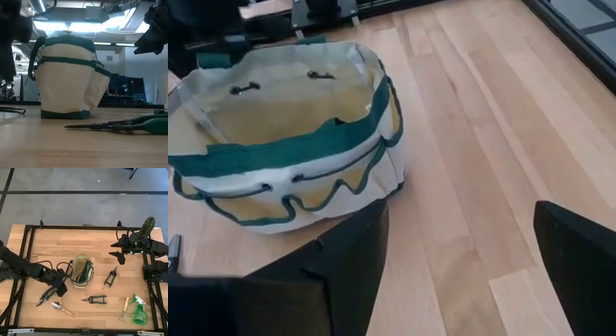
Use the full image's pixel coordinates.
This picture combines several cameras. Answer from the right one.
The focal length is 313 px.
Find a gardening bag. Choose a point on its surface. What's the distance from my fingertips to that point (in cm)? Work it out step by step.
Where the fingertips would meet: pixel (466, 214), depth ≈ 10.9 cm
Gardening bag: pixel (274, 143), depth ≈ 23.3 cm
Forward = object depth − fingertip depth = 23.3 − 10.9 = 12.4 cm
Right of the fingertips ≈ -13.2 cm
Down from the fingertips ≈ -3.2 cm
Total distance = √(forward² + right² + down²) = √(12.4² + (-13.2)² + (-3.2)²) = 18.4 cm
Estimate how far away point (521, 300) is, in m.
0.265
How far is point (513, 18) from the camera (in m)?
0.536
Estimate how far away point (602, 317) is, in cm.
7.1
